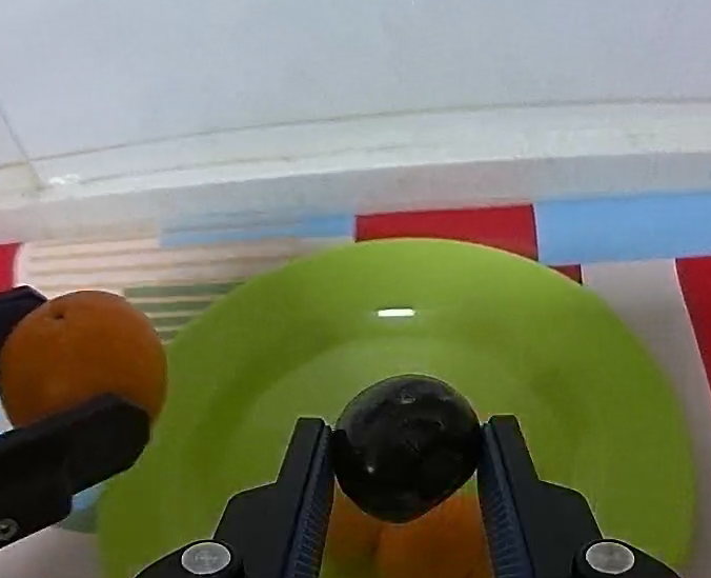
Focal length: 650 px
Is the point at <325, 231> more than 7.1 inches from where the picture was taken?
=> yes
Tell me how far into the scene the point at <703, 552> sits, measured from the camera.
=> approximately 7.5 inches
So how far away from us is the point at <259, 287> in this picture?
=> approximately 11.4 inches
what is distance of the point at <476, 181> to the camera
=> approximately 11.7 inches
